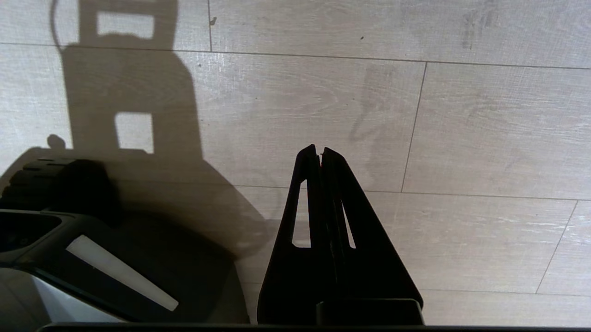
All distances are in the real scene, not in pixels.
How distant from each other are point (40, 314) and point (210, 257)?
0.826ft

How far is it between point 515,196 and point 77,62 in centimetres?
67.4

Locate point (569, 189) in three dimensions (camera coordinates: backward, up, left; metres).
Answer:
(-0.459, -0.036, -0.428)

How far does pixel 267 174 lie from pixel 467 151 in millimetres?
302

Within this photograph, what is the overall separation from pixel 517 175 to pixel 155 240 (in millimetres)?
560

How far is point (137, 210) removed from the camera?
0.488 metres

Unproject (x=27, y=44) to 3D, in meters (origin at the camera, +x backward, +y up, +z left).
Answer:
(-0.394, 0.163, 0.356)

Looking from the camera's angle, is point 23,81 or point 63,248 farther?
point 23,81

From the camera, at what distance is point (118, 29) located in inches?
15.14

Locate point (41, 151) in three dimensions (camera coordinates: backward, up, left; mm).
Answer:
(-452, 24, 389)

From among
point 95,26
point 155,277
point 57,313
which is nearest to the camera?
point 57,313

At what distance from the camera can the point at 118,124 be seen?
434 mm

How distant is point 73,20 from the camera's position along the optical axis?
38.2 cm

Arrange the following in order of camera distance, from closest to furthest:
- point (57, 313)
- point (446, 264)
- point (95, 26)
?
point (57, 313) < point (95, 26) < point (446, 264)

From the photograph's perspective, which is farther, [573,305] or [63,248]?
[573,305]

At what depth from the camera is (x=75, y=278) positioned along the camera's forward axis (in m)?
0.241

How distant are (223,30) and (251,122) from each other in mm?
125

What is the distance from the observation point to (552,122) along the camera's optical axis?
419 millimetres

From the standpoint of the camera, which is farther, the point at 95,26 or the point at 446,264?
the point at 446,264

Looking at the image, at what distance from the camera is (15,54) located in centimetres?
39.9

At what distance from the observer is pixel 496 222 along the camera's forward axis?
0.483 m

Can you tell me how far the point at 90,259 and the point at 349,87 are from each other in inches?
13.79

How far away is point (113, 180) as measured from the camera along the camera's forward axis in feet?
1.535
